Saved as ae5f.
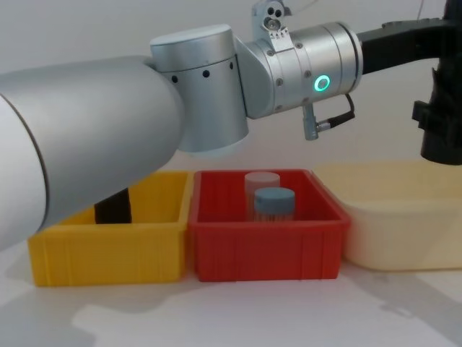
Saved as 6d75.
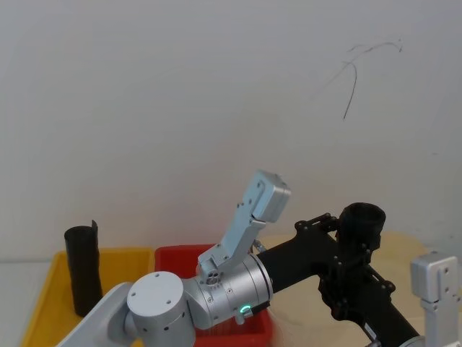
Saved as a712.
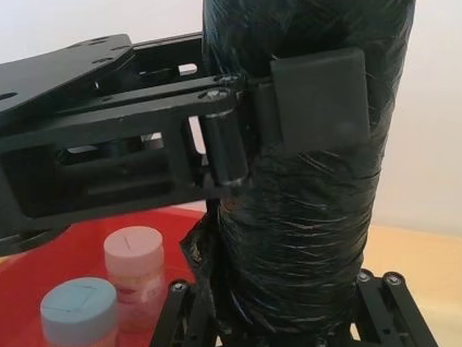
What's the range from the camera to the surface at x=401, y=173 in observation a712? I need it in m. 0.464 m.
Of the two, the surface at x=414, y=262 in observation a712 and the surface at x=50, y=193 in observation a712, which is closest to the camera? The surface at x=50, y=193 in observation a712.
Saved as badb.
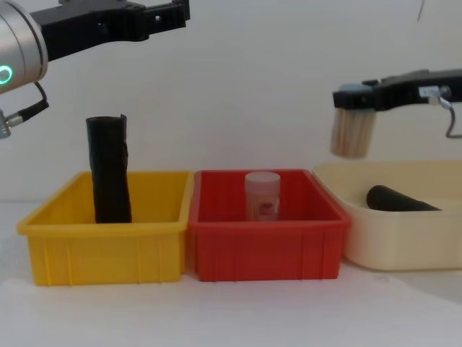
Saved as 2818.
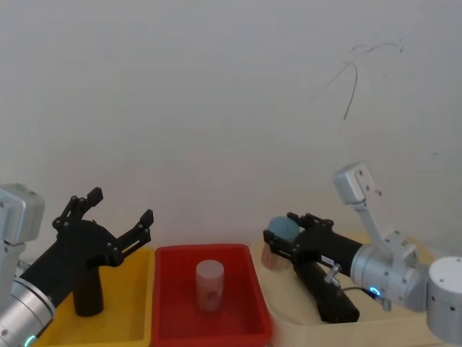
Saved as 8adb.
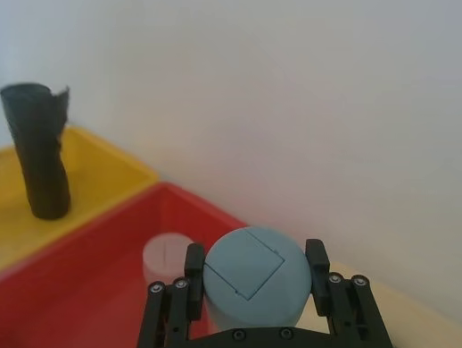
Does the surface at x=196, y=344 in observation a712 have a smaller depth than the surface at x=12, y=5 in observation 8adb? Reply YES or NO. YES.
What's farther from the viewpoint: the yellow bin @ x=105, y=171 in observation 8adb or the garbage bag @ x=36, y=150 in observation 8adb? The yellow bin.
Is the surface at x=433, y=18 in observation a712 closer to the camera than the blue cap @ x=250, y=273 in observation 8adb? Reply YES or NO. NO.
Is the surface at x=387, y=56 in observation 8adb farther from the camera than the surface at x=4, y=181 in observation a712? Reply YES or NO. YES.
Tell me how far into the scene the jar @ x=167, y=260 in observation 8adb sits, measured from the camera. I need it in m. 0.308 m.
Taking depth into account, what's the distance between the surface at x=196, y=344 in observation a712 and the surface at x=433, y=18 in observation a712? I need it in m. 0.402 m.
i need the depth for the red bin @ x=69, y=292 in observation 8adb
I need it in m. 0.355 m.
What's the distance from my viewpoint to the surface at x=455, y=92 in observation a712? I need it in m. 0.420 m.
